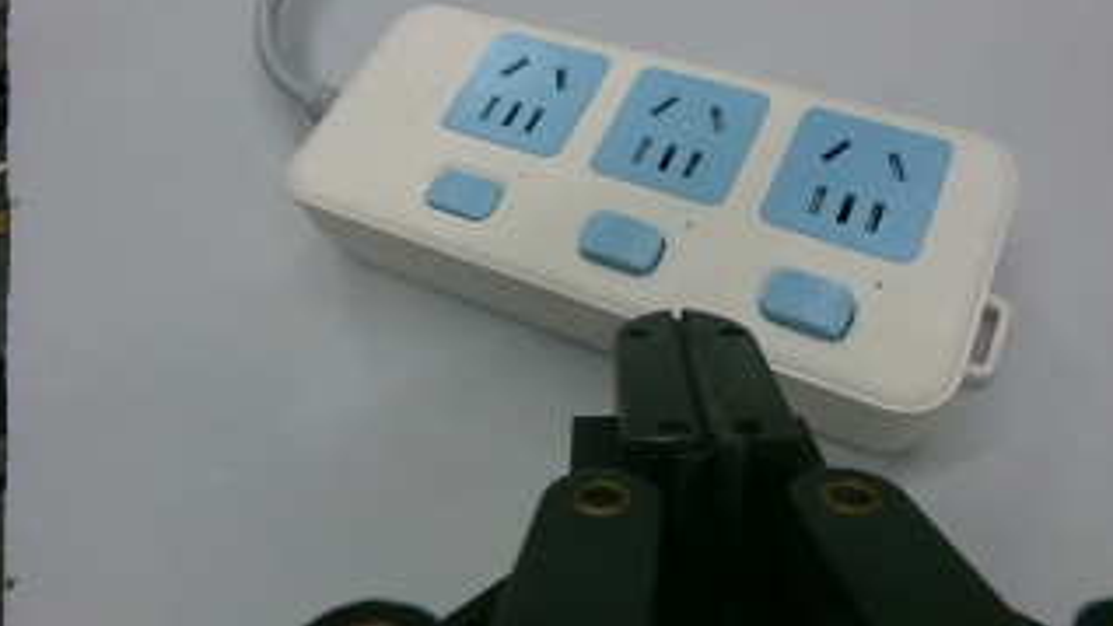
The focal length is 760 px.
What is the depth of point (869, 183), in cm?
16.5
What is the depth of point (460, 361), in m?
0.195
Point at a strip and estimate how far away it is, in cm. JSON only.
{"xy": [663, 201], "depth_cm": 17.1}
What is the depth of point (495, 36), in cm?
20.2
